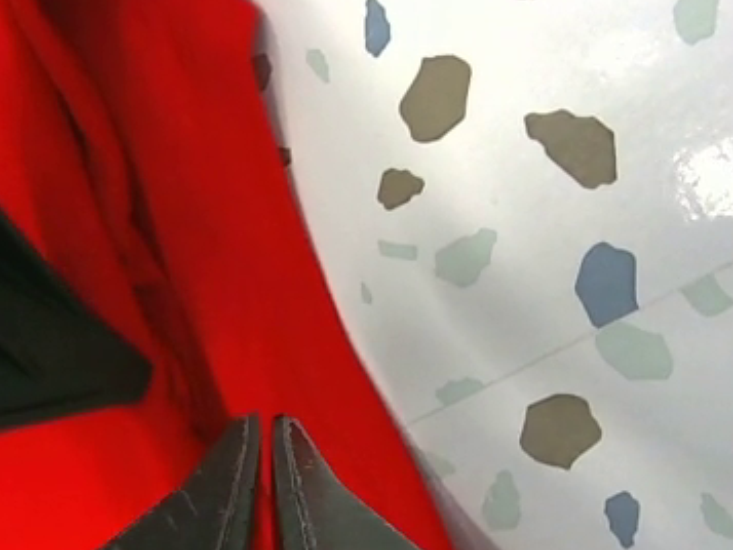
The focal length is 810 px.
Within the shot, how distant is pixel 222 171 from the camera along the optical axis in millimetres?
206

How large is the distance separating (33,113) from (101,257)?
4.4 cm

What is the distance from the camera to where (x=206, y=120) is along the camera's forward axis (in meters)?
0.205

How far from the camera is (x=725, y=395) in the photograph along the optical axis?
14.3cm

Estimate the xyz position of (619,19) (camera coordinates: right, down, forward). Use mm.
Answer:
(41, -42, 141)

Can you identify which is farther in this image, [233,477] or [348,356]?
[348,356]

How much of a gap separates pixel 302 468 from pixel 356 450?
86mm

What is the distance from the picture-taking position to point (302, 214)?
0.198 metres

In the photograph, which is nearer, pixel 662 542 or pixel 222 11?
pixel 662 542

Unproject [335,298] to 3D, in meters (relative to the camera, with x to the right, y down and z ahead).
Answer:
(-0.008, 0.006, 0.197)

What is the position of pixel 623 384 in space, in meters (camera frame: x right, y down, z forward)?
(0.047, 0.021, 0.155)

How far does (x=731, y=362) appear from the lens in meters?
0.142

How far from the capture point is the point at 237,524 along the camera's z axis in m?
0.097

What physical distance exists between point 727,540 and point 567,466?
0.031 metres

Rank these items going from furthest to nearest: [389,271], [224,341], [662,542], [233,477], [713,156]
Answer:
[224,341] → [389,271] → [662,542] → [713,156] → [233,477]

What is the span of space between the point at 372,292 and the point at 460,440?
3.9 cm

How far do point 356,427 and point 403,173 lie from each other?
0.207 feet

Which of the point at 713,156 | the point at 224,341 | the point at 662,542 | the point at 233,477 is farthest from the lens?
the point at 224,341

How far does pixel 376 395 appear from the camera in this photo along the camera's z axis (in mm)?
195

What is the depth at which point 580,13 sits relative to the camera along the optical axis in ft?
0.475

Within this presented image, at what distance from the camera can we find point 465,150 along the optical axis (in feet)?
0.542

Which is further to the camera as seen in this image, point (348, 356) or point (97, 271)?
point (97, 271)

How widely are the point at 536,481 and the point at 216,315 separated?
0.310 ft
